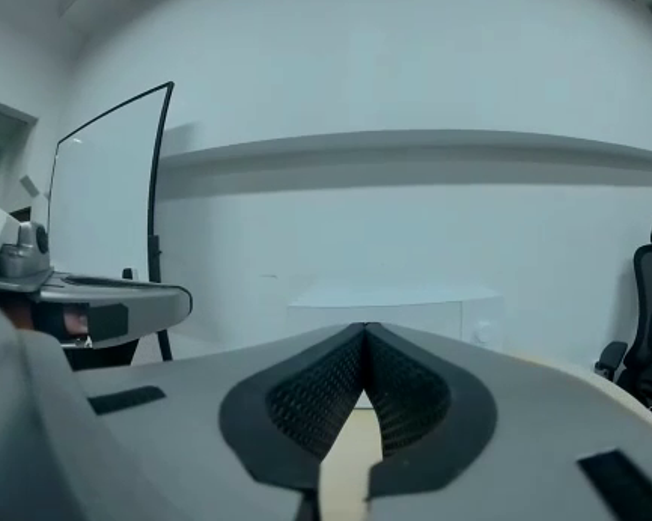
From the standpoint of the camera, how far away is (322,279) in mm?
901

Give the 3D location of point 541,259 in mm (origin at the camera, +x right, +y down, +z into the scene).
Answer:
(865, 37, 683)

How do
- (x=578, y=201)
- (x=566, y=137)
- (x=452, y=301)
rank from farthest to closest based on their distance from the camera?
(x=578, y=201), (x=566, y=137), (x=452, y=301)

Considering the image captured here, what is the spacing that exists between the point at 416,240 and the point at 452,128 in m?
0.422

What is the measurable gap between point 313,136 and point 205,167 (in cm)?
60.6

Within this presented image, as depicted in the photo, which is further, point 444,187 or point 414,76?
point 444,187

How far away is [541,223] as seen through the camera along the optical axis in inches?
26.30

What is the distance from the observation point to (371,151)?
80.5 centimetres

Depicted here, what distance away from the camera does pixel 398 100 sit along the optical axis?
599mm

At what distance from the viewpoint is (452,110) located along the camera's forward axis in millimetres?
561

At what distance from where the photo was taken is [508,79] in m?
0.485

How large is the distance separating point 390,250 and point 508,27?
1100mm

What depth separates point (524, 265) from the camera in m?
0.705

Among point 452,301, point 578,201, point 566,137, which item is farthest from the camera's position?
point 578,201

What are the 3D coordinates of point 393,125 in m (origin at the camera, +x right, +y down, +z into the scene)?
(0.206, -0.427, 0.615)

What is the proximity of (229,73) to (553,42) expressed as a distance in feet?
4.734

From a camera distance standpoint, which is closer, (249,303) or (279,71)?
(279,71)

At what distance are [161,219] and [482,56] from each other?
163.3 cm

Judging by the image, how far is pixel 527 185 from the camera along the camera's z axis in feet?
2.187

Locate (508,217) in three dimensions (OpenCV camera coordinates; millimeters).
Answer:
(712, -146, 705)

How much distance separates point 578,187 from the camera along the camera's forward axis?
0.593 metres

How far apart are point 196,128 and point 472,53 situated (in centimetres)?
112.6

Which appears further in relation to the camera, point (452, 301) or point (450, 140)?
point (450, 140)
